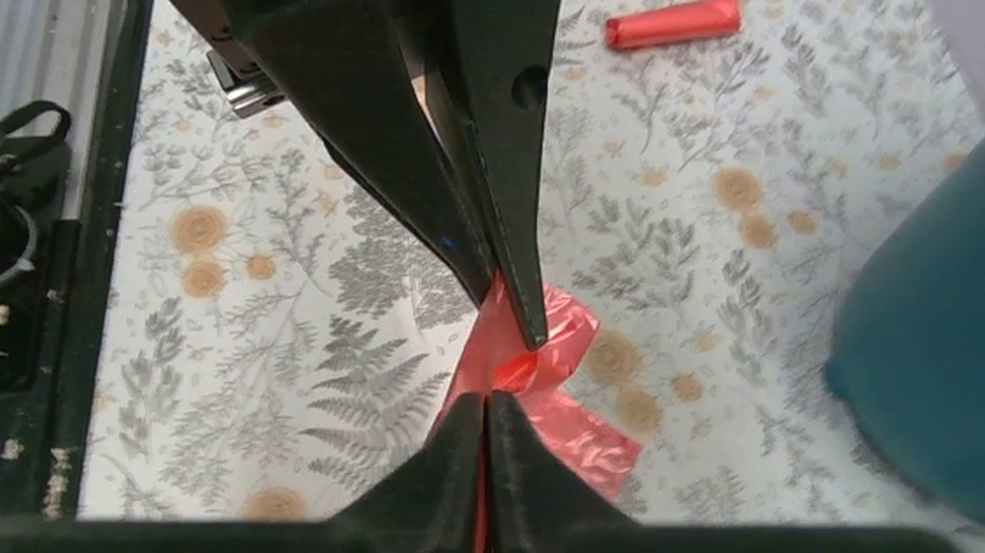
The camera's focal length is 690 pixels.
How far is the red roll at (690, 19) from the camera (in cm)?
61.3
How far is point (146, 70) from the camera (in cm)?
54.5
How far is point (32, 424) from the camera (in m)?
0.428
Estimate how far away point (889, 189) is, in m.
0.547
